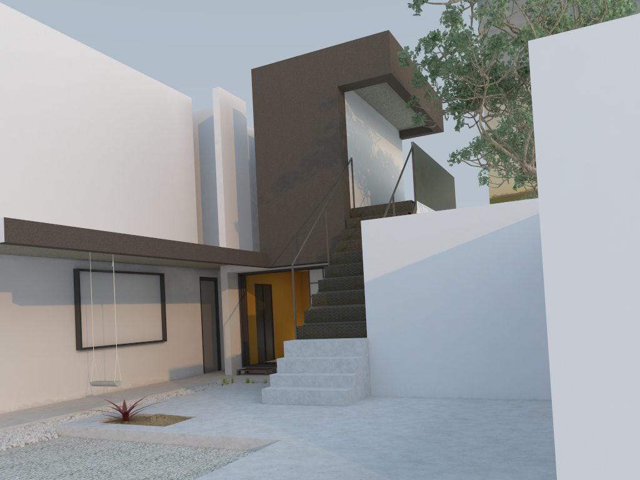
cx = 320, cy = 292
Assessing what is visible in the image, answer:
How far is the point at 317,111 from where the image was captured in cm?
979

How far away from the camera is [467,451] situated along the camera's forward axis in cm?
413

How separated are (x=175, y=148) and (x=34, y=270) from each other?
13.6 feet

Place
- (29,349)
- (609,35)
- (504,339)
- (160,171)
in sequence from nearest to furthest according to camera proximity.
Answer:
(609,35) < (504,339) < (29,349) < (160,171)

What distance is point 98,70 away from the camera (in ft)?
30.9

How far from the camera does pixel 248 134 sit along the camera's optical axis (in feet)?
44.4

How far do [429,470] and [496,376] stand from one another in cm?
296

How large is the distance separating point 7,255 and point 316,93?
566 cm

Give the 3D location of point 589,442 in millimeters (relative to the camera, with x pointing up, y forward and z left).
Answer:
(-630, 2306, -1127)

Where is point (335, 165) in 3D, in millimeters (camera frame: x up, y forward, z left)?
(2203, 9631, -267)

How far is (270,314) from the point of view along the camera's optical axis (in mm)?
12433

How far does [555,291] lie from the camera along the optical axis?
237cm

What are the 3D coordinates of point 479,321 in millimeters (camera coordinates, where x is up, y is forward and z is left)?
(-343, 6434, -1862)

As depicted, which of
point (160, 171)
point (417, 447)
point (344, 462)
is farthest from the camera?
point (160, 171)

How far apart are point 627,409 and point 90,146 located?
9.04m

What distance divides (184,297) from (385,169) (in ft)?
16.2

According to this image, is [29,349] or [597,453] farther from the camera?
[29,349]

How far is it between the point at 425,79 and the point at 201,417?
6.26m

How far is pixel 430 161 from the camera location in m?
10.5

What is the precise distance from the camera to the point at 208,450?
16.5 ft

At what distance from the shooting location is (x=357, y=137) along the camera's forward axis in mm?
10352

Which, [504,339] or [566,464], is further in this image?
[504,339]

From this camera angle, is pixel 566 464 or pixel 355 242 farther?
pixel 355 242
